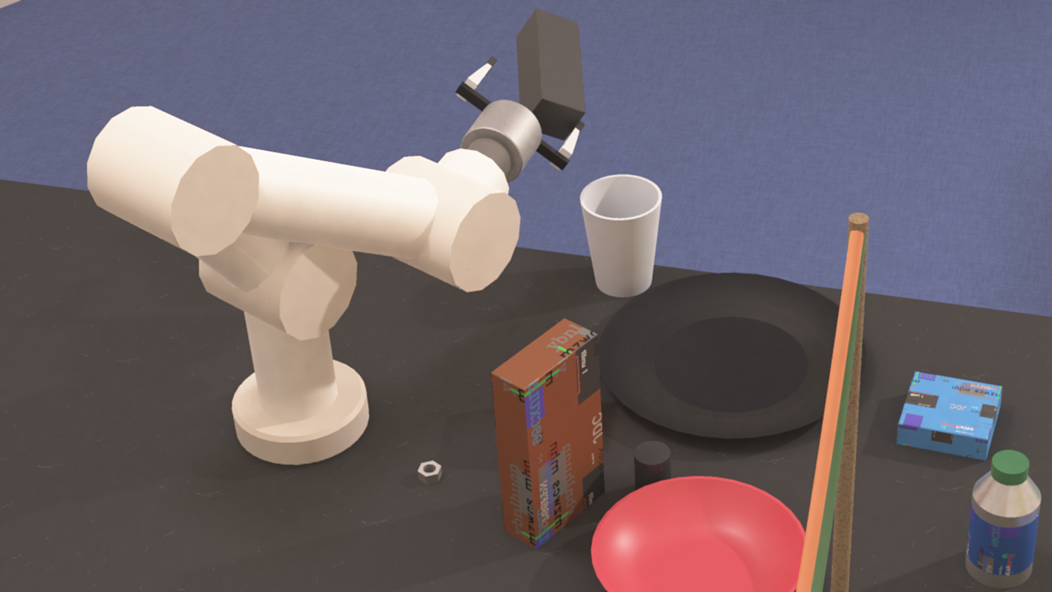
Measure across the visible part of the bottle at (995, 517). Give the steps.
Physical size ≈ 5.4 cm
Edge pixels: (970, 515), (1037, 522)
Size in the image = √((1037 − 970)² + (522 − 515)²) = 67 px
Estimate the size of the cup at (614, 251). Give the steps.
Physical size ≈ 12.5 cm
Edge pixels: (609, 295), (623, 174)
Size in the image = √((623 − 609)² + (295 − 174)²) = 122 px
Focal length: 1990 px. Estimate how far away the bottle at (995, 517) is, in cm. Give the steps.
Depth = focal length × physical size ÷ size in the image = 1990 × 5.4 ÷ 67 = 160.4 cm
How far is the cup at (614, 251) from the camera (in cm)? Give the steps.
Depth = focal length × physical size ÷ size in the image = 1990 × 12.5 ÷ 122 = 203.9 cm
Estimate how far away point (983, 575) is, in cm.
168.7
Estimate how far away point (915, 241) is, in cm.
361.3
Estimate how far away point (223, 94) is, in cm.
417.9
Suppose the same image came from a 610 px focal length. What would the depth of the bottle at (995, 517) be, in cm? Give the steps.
Depth = focal length × physical size ÷ size in the image = 610 × 5.4 ÷ 67 = 49.2 cm
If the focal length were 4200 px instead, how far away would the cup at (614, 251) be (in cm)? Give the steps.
Depth = focal length × physical size ÷ size in the image = 4200 × 12.5 ÷ 122 = 430.3 cm
